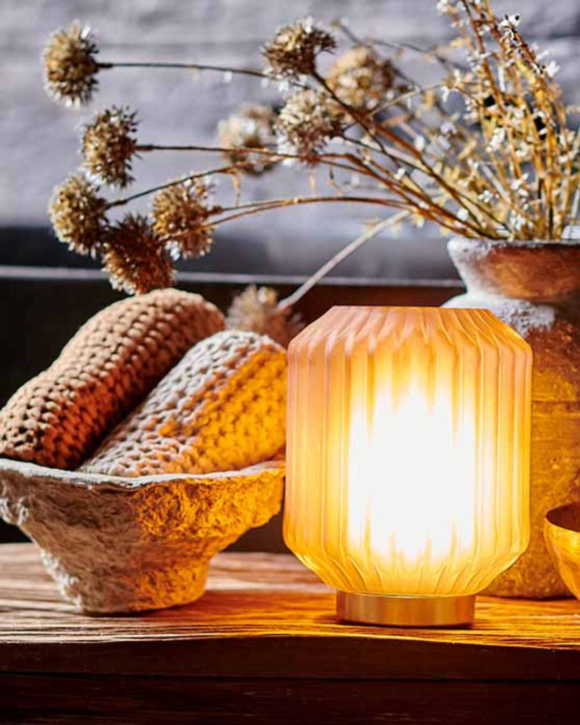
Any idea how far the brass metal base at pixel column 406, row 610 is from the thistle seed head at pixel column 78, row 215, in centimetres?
~29.2 centimetres
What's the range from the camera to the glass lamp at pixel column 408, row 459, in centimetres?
~99.8 centimetres
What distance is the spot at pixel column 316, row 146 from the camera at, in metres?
~1.100 metres
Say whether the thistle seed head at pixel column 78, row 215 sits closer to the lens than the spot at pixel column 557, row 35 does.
Yes
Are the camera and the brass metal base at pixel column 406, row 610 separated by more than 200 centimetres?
No
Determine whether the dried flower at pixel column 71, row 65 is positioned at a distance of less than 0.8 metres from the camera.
No
